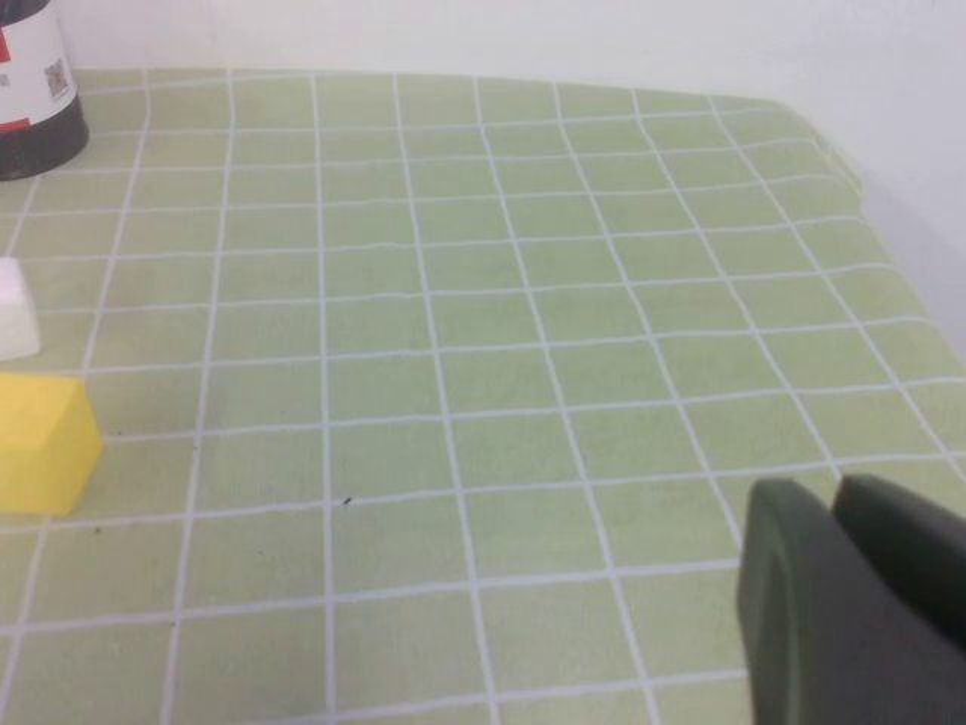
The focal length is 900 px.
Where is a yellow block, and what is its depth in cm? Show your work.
Position in the image: (46, 443)
Edges: (51, 375), (51, 515)
Apparent span = 515 - 375 = 140 px
Real span ≈ 4.9 cm
Depth = focal length * real span / apparent span = 900 * 4.9 / 140 = 31.5 cm
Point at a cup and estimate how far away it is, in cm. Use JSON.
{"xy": [30, 91], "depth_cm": 46.3}
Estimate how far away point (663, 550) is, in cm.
32.9
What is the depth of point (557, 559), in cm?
32.3
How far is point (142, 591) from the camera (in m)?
0.302
